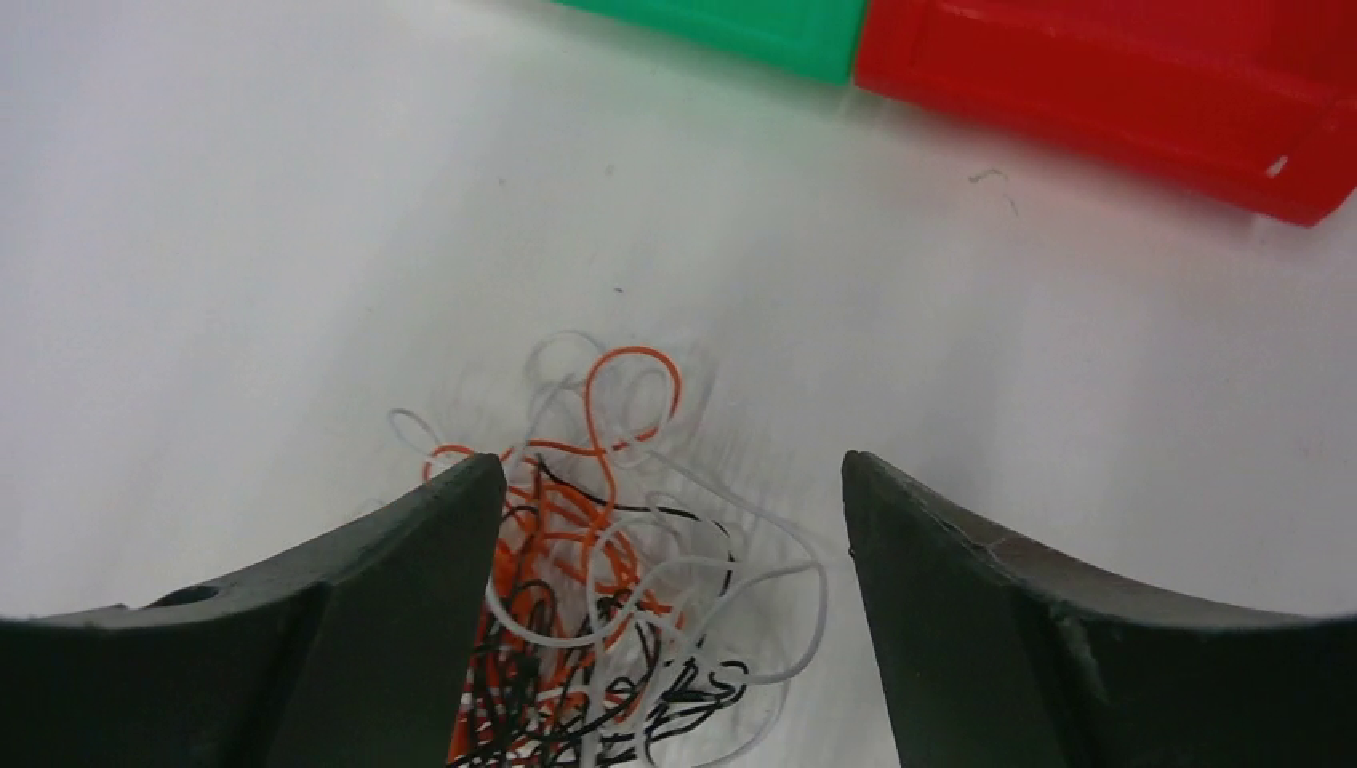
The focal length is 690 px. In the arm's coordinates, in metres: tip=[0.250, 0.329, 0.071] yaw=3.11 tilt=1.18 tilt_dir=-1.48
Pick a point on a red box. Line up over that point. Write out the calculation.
Red box: pixel (1199, 88)
Spot straight below the gripper: (727, 497)
Error right in the image ~ 0.123 m
Error up in the image ~ 0.087 m
Image right, in the arm's axes = (cos(yaw), sin(yaw)) = (cos(3.11), sin(3.11)) = (-1.000, 0.032)
Image up, in the arm's axes = (-sin(yaw), cos(yaw)) = (-0.032, -1.000)
Move = error right * image right + error up * image up = 0.123 * (-1.000, 0.032) + 0.087 * (-0.032, -1.000) = (-0.126, -0.083) m
New position = tip + move = (0.250, 0.329) + (-0.126, -0.083) = (0.124, 0.246) m
Length of the move = sqrt((-0.126)**2 + (-0.083)**2) = 0.151 m
Lined up before the move (within 0.02 m)? 0.151 >= 0.02, so no
